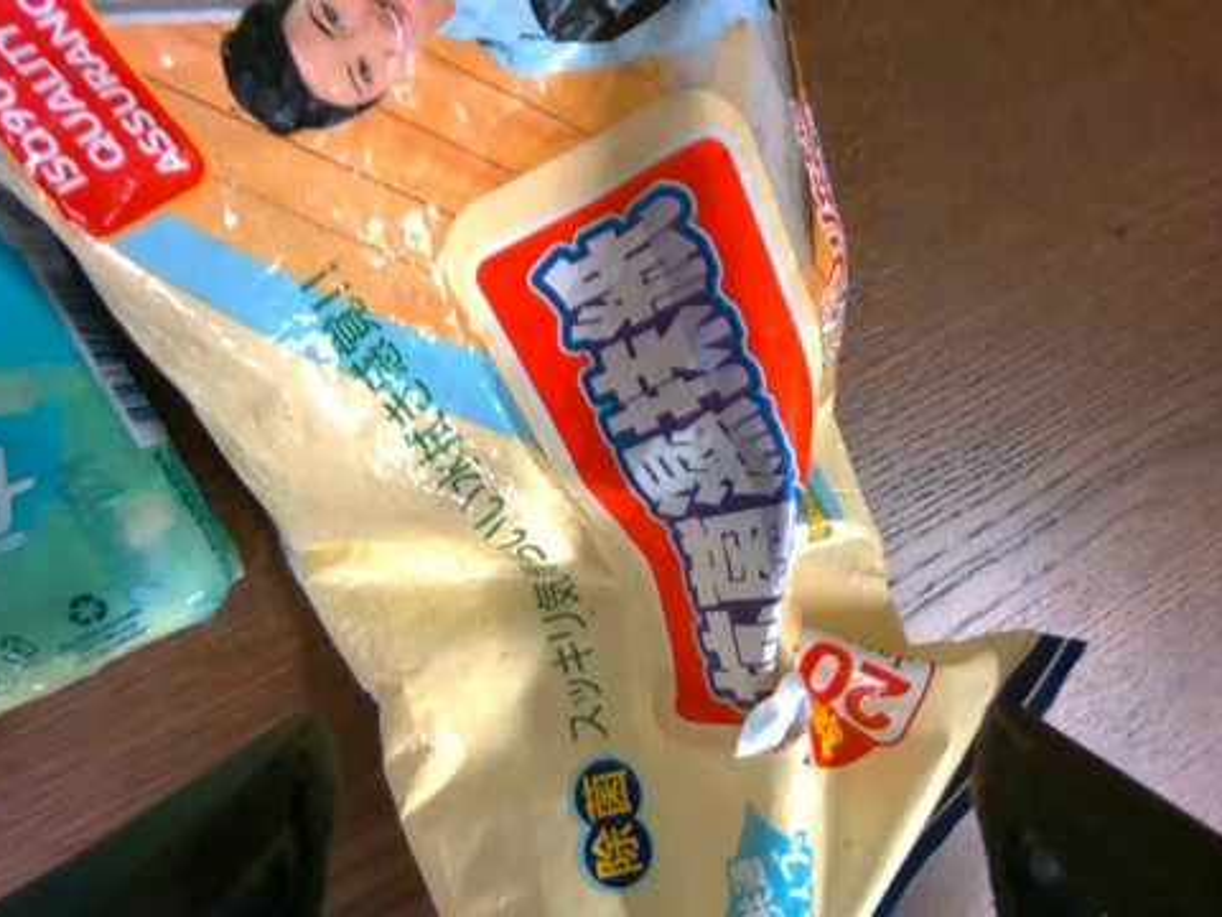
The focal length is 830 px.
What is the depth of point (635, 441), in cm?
12.5
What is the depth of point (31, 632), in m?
0.115
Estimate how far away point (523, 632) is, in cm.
14.1
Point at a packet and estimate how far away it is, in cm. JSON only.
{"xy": [464, 258], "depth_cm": 11.7}
